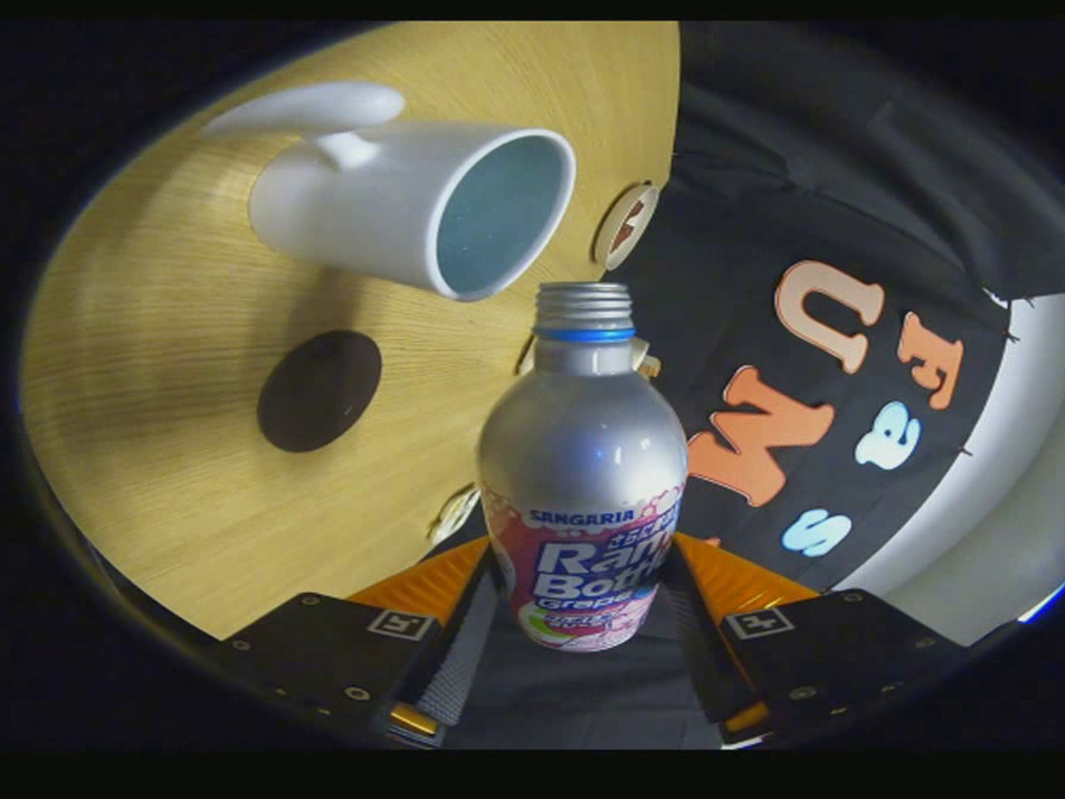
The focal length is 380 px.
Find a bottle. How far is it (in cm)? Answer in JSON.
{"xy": [580, 447], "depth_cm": 9.6}
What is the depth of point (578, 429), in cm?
9.7
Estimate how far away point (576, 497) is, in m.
0.10
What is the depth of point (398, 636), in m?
0.06
